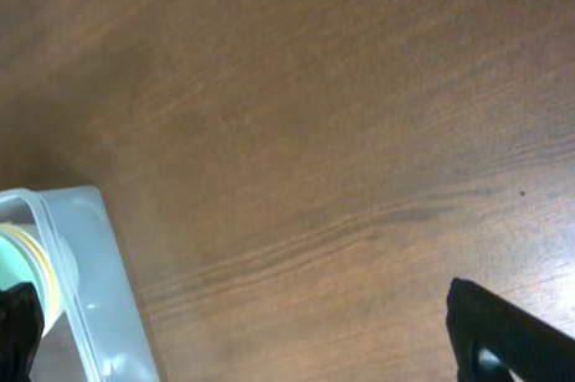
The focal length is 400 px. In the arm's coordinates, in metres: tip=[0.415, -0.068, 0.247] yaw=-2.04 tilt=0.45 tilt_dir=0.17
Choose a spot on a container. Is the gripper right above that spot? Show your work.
Container: at (93, 350)
Going straight down, the gripper lands at: (321, 179)
Error right in the image ≈ -0.161 m
Error up in the image ≈ -0.129 m
Image right, in the arm's axes = (cos(yaw), sin(yaw)) = (cos(-2.04), sin(-2.04)) = (-0.452, -0.892)
Image up, in the arm's axes = (-sin(yaw), cos(yaw)) = (0.892, -0.452)
Move = error right × image right + error up × image up = -0.161 × (-0.452, -0.892) + (-0.129) × (0.892, -0.452) = (-0.042, 0.202) m
Goal = tip + move = (0.415, -0.068) + (-0.042, 0.202) = (0.373, 0.134) m
Length of the move = √((-0.042)² + 0.202²) = 0.206 m
Lined up (within 0.02 m)? 0.206 ≥ 0.02, so no
